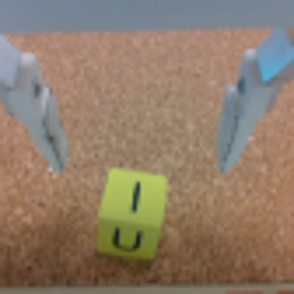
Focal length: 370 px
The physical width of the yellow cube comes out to 3.3 centimeters.
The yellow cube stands 3.7 centimeters high.
